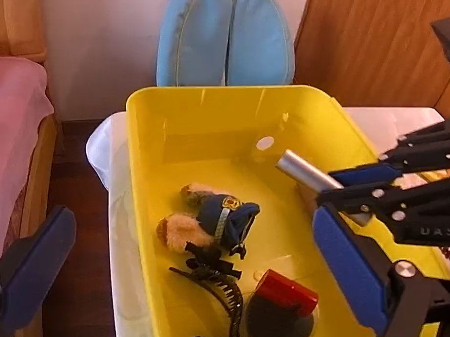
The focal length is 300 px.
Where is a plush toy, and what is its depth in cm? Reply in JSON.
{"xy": [224, 220], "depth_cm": 25.5}
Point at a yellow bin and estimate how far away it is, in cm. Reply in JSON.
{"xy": [186, 134], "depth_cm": 34.4}
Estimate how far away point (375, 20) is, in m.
0.805
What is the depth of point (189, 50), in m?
0.787
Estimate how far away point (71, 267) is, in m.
0.901
